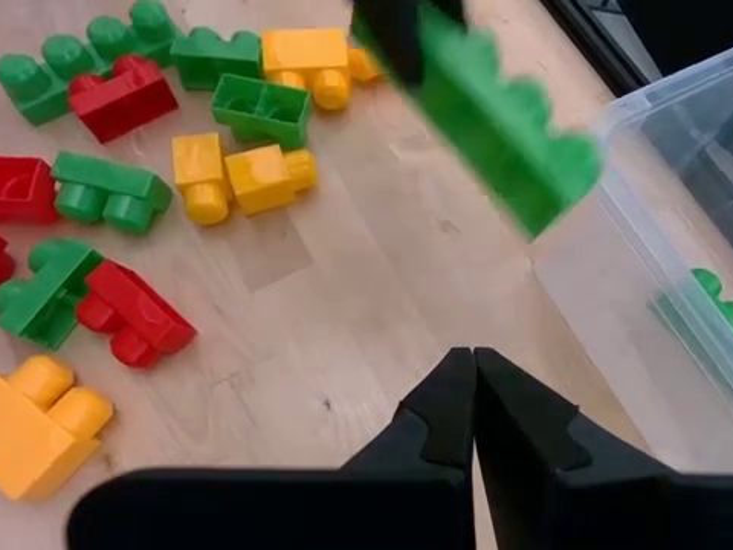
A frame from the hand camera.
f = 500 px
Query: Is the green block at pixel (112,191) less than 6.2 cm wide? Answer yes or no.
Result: yes
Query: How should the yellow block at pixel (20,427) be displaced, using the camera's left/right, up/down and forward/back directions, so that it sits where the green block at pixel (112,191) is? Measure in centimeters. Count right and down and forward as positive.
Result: [+1.4, -13.7, +5.5]
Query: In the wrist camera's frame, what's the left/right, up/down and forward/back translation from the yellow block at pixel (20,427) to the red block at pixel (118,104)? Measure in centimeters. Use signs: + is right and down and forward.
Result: [+0.2, -20.2, +8.0]
